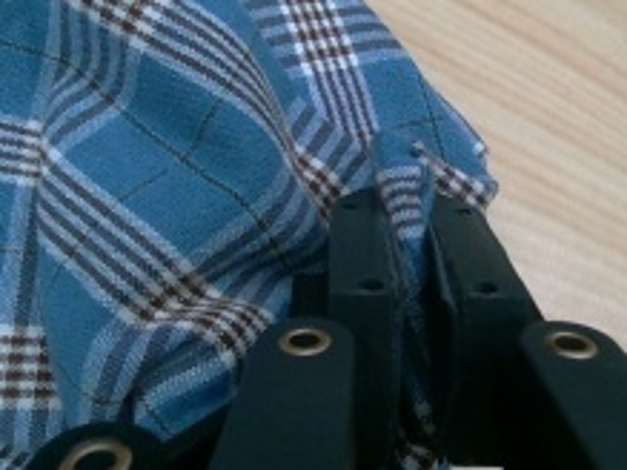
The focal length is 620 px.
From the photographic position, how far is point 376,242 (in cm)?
8.5

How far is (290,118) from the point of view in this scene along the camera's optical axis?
0.351 ft

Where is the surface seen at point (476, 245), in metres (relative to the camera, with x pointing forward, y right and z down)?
(0.085, 0.022, 0.001)

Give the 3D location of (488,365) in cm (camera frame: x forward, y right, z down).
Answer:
(7.4, 2.1, 1.5)

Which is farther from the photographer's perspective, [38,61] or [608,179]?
[608,179]

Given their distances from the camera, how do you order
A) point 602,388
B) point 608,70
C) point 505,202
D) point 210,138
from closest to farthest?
point 602,388 → point 210,138 → point 505,202 → point 608,70

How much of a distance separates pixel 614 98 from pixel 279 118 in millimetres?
99

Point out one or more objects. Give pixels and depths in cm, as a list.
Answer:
- shirt fabric (27, 116): 9.9 cm

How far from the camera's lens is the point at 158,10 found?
9.7 cm

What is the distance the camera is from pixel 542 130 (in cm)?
14.5

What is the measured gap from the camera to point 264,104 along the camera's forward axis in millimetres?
101

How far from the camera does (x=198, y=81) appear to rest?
3.84 inches

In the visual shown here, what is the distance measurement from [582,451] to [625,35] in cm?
15.0

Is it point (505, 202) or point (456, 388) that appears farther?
point (505, 202)

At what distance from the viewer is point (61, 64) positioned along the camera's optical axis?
0.103m

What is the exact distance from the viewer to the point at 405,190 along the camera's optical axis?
0.325ft

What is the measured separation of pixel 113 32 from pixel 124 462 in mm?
68
